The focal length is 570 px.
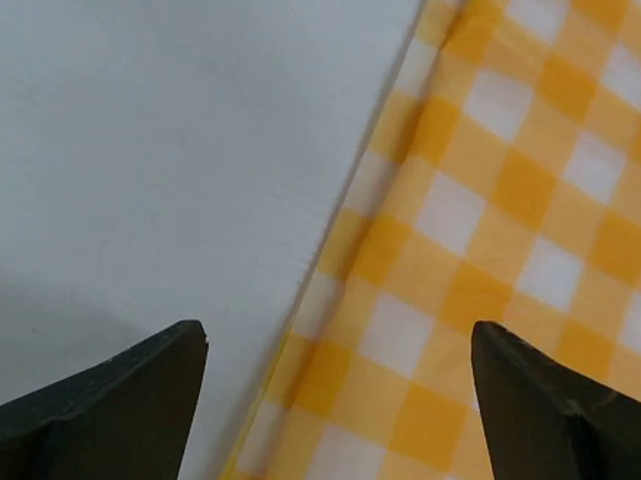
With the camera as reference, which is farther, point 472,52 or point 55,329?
point 472,52

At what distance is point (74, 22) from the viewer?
0.200 meters

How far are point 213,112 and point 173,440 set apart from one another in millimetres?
117

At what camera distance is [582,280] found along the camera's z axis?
0.698ft

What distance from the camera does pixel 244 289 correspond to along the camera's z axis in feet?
0.649

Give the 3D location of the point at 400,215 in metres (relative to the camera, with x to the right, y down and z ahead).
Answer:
(0.029, -0.009, 0.201)

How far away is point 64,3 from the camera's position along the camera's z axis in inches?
7.87

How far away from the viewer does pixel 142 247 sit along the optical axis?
0.195 m

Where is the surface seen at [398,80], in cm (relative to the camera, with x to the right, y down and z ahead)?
(2.9, -5.8, 20.8)

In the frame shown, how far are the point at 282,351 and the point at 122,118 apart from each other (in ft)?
0.313

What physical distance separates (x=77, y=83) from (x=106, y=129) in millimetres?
18

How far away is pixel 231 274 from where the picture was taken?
0.649 feet

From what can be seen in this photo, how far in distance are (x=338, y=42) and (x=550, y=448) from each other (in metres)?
0.166

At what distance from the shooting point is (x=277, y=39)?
0.209 m

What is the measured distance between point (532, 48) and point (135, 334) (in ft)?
0.590

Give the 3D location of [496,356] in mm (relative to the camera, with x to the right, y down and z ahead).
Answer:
(39, 26, 123)

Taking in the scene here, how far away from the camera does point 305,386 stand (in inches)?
7.65

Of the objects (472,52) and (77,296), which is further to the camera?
(472,52)

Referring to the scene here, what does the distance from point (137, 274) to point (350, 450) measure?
0.094m

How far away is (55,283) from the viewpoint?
190 mm

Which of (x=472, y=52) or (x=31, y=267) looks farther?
(x=472, y=52)
